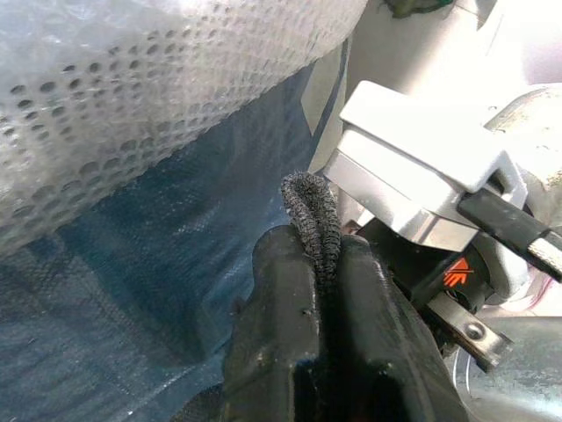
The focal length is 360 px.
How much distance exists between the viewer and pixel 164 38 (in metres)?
0.119

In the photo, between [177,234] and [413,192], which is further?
[177,234]

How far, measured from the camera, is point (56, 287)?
164 millimetres

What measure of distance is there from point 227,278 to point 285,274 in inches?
8.94

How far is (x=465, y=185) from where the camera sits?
3.36 inches

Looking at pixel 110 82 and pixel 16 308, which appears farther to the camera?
pixel 16 308

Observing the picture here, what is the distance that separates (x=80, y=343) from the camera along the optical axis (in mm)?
195

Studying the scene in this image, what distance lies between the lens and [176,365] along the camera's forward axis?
0.899 ft

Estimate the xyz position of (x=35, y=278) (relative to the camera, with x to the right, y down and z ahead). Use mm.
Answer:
(-107, 29, 153)

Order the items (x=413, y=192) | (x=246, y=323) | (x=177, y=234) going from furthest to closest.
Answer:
(x=177, y=234), (x=413, y=192), (x=246, y=323)

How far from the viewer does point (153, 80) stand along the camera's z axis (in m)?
0.127

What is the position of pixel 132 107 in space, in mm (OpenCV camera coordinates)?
(-55, -37, 128)

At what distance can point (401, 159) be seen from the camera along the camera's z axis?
0.097 m

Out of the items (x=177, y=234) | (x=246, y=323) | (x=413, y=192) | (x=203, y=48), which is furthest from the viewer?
(x=177, y=234)

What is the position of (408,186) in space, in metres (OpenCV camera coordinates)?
(0.032, -0.006, 0.093)

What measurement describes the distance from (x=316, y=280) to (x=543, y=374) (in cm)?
26.7

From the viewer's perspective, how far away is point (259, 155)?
0.853ft

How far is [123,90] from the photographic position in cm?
12.0

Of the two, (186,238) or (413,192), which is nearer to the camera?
(413,192)

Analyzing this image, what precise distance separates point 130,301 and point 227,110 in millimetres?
124

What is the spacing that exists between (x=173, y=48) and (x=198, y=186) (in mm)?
99

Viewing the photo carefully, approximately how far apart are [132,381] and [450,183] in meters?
0.248

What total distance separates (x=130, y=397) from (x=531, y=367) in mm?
286
